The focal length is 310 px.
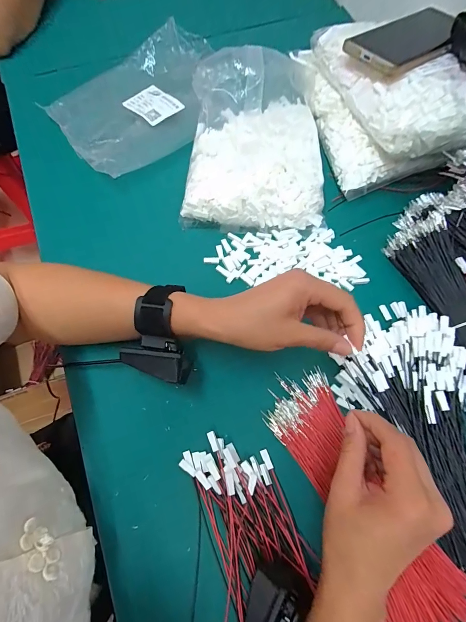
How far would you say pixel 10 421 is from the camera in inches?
9.68

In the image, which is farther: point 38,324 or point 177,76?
point 177,76

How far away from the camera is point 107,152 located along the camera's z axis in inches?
16.83

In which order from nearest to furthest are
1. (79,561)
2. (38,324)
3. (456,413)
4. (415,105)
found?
(79,561) < (38,324) < (456,413) < (415,105)

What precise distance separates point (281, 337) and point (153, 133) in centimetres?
36.5

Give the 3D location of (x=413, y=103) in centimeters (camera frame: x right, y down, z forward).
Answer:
(19.9, -22.8, 38.7)

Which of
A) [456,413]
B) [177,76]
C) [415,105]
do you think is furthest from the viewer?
[177,76]

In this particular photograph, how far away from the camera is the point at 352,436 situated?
249 millimetres

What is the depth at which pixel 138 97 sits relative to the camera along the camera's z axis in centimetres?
48.5

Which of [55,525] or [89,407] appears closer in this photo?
[55,525]

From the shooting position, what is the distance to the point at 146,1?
646 mm

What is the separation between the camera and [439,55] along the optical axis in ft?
1.335

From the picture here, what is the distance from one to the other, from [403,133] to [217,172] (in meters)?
0.211

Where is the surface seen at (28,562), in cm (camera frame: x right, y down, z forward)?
(-14.2, 17.4, 19.4)

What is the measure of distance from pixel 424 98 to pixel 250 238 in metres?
0.242

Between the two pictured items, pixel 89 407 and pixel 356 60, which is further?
pixel 356 60

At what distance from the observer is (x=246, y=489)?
286 millimetres

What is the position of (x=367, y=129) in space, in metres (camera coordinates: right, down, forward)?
(0.163, -0.222, 0.423)

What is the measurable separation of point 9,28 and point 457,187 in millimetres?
675

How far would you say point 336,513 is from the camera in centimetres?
21.9

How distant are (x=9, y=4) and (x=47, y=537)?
70.1cm

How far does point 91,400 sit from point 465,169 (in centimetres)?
48.7

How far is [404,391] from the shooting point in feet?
1.106
